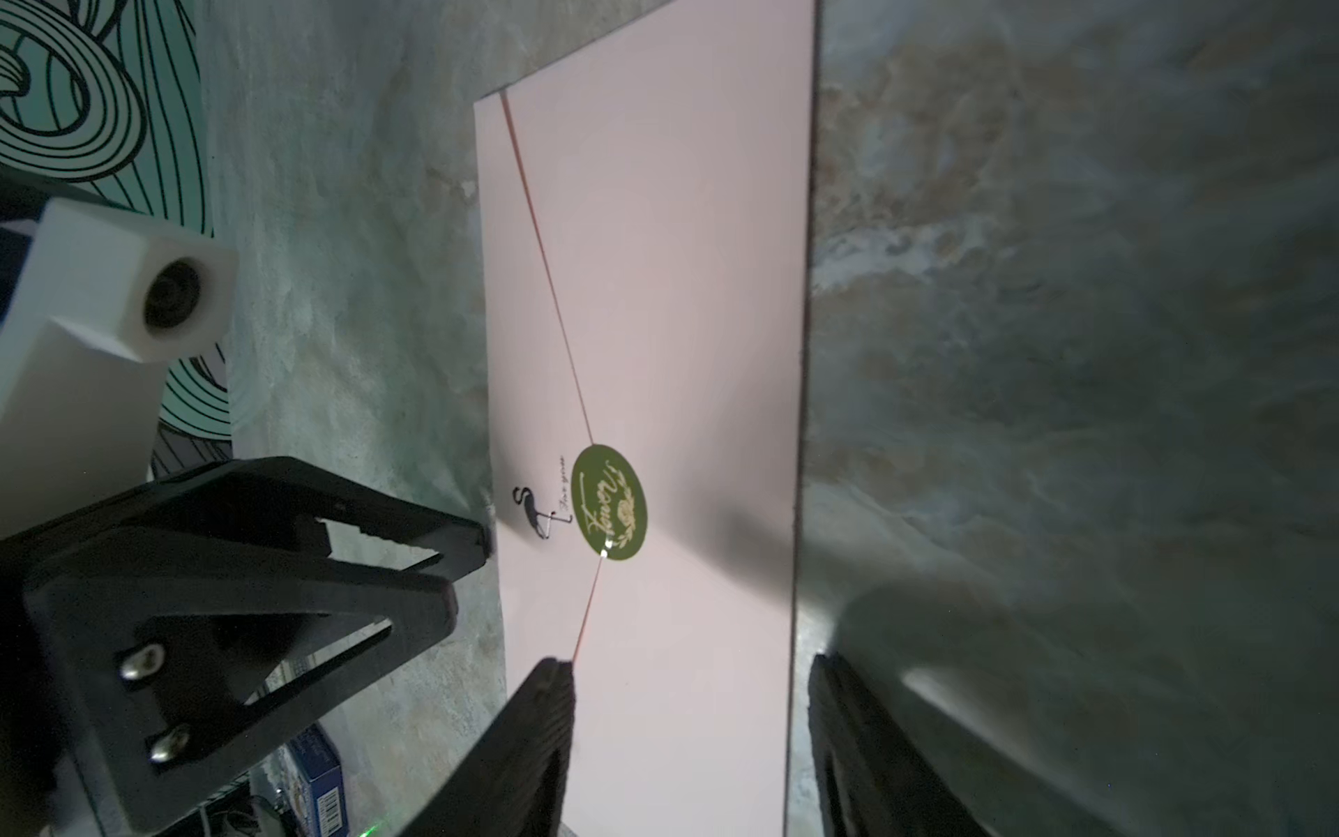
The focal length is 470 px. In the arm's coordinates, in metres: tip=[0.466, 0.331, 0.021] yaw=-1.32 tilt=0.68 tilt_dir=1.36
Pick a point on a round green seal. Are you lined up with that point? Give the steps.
Round green seal: at (607, 489)
Going straight down, the gripper lands at: (731, 633)
Gap right in the picture ≈ -0.043 m
Gap up in the picture ≈ 0.023 m
Picture right, in the arm's axes = (cos(yaw), sin(yaw)) = (cos(-1.32), sin(-1.32)) = (0.248, -0.969)
Picture up, in the arm's axes = (-sin(yaw), cos(yaw)) = (0.969, 0.248)
Move = gap right × picture right + gap up × picture up = -0.043 × (0.248, -0.969) + 0.023 × (0.969, 0.248) = (0.012, 0.047) m
New position = tip + move = (0.466, 0.331) + (0.012, 0.047) = (0.478, 0.378) m
Distance to move = √(0.012² + 0.047²) = 0.049 m
Lined up (within 0.02 m)? 0.049 ≥ 0.02, so no
